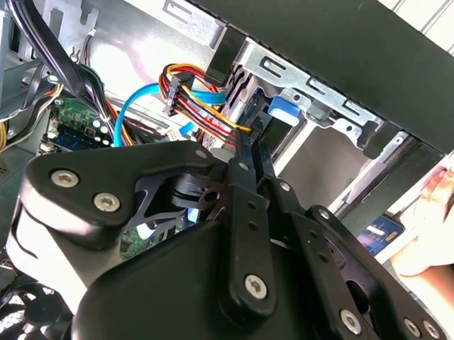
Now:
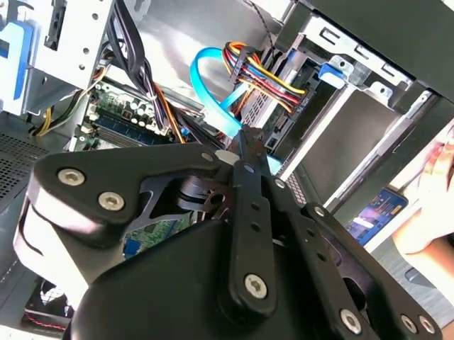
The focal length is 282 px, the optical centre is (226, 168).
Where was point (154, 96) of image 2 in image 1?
[107, 118]
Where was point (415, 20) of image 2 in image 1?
[380, 50]
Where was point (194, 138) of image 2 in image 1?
hidden
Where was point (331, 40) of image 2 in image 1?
[275, 71]
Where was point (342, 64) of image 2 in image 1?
[296, 97]
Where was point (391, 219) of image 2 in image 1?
[386, 245]
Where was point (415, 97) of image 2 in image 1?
[388, 139]
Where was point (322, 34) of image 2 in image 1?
[263, 64]
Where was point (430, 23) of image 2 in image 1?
[399, 53]
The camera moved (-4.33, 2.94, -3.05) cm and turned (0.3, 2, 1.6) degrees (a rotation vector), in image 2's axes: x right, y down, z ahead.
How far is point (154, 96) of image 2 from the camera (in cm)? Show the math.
Same point in image 1: (107, 118)
Lens distortion: small
Without the rotation = (107, 118) rotated by (-0.3, -2, -1.6) degrees = (94, 122)
Parallax in x = 94 - 154 = -60 px
Pixels from centre = 94 - 226 = -132 px
Depth = (focal length × move right - pixels from centre × move ahead) / parallax = (282 × (-4.33) - (-132) × (-3.05)) / (-60) = (-1221.06 - 402.6) / (-60) = -1623.66 / (-60) = 27.1 cm
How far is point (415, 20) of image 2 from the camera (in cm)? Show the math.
Same point in image 1: (380, 50)
Lens distortion: small
Without the rotation = (380, 50) rotated by (-0.3, -2, -1.6) degrees = (364, 50)
Parallax in x = 364 - 415 = -51 px
Pixels from centre = 364 - 226 = 138 px
Depth = (focal length × move right - pixels from centre × move ahead) / parallax = (282 × (-4.33) - 138 × (-3.05)) / (-51) = (-1221.06 - (-420.9)) / (-51) = -800.16 / (-51) = 15.7 cm
